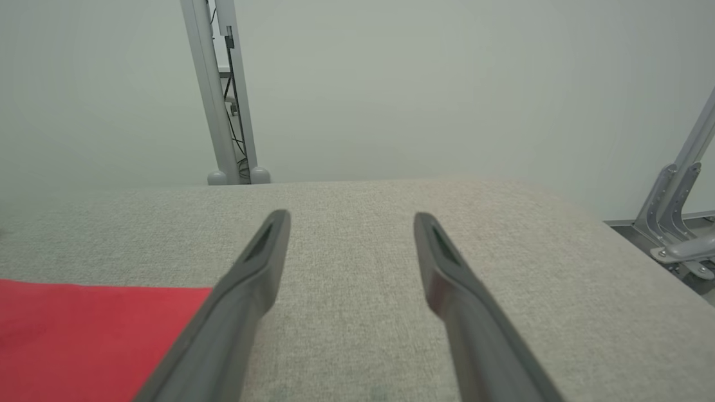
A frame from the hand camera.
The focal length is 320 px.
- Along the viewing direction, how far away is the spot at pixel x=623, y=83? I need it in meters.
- approx. 0.611 meters
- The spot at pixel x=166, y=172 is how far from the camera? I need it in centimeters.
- approx. 61.8 centimeters
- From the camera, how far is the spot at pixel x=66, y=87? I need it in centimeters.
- approx. 51.9 centimeters
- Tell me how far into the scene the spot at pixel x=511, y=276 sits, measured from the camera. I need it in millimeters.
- approx. 223 millimeters
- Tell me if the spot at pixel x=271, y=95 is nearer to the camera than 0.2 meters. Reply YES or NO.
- NO
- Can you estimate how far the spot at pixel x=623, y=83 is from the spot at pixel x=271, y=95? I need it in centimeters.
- approx. 69.1 centimeters
